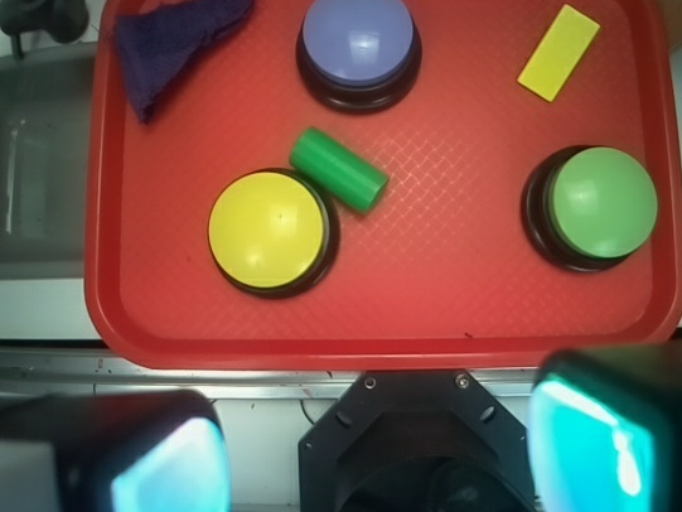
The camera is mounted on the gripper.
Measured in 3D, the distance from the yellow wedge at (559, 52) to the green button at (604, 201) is 11.4 cm.
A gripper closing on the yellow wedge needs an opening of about 3.1 cm.
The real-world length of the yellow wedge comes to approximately 6.5 cm.
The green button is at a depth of 25.3 cm.
